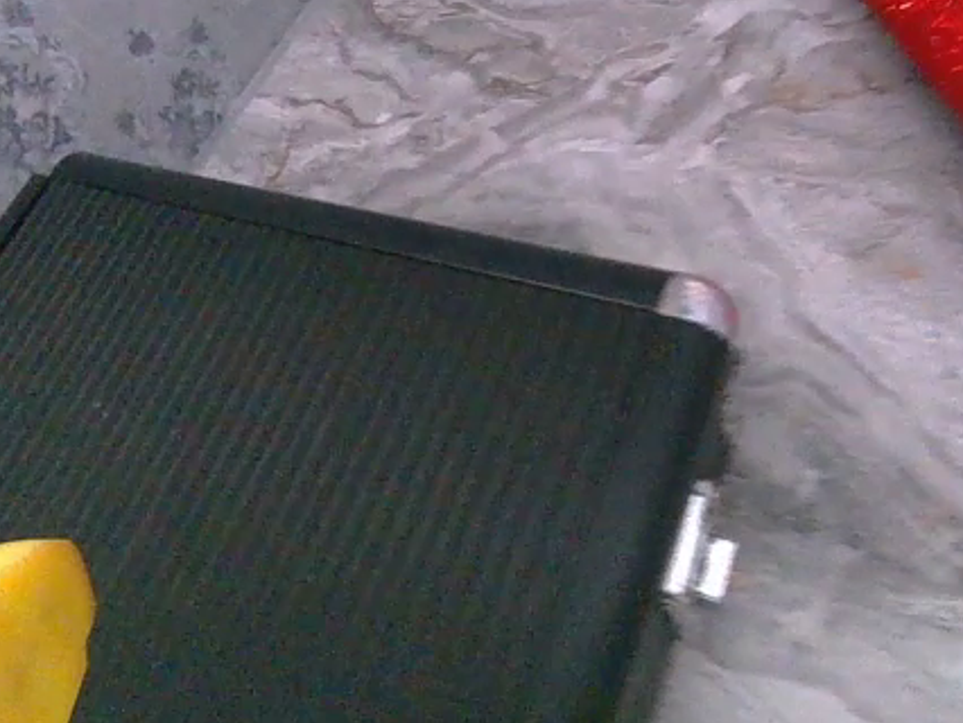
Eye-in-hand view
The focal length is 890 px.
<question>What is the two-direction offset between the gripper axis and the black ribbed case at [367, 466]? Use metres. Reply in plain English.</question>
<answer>Shift 0.033 metres to the left and 0.046 metres down.</answer>
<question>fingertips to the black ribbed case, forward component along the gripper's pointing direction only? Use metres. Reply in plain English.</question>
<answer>0.077 metres.</answer>
